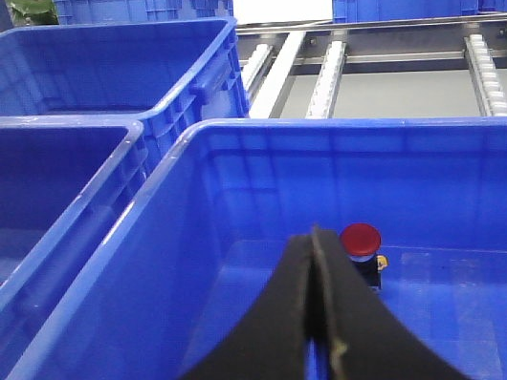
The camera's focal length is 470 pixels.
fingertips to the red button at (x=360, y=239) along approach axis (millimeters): 278
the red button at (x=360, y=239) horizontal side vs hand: right
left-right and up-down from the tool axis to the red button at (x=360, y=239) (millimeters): right by 48 and down by 168
